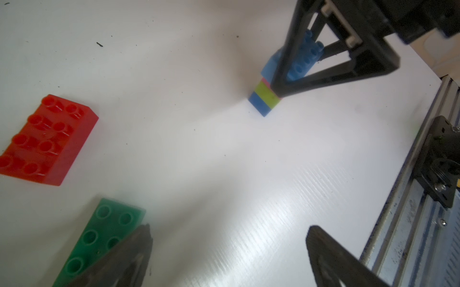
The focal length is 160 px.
Query: Hey, is the red brick at (46, 139) within 10 inches of your fingertips right now?
Result: Yes
Query: Does the hand's line of travel pass the green brick at (100, 239) at a distance of 2 inches or less?
Result: No
Query: how far is the green brick at (100, 239) in front of gripper along the direction its pointing
Result: 0.4 inches
